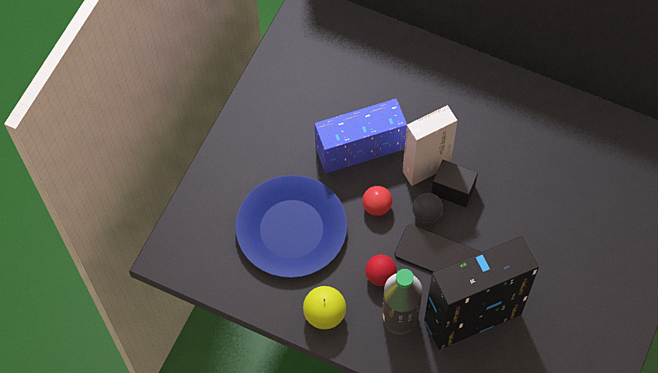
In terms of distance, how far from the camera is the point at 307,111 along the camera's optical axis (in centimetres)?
249.3

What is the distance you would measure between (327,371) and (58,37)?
1.260 m

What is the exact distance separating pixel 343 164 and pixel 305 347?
36.6cm

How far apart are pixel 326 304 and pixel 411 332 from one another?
17.1cm

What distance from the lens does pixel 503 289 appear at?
2.126 metres

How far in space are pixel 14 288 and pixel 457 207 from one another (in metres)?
1.428

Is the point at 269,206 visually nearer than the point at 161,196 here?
Yes

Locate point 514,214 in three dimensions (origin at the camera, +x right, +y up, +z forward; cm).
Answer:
(34.8, -5.2, 239.4)

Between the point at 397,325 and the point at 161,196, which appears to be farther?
the point at 161,196

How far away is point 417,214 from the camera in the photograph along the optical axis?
7.721 feet

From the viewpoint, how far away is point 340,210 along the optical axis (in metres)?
2.381

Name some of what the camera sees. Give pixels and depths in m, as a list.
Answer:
- ball (427, 207): 2.341 m

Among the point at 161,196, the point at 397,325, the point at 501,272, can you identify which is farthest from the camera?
the point at 161,196

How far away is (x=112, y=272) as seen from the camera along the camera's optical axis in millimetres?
2597

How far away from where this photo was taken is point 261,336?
128.42 inches

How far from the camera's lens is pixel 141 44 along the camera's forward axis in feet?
7.432

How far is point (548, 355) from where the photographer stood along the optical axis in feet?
7.460

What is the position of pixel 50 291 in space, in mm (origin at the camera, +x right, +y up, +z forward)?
(-726, -272, 3322)
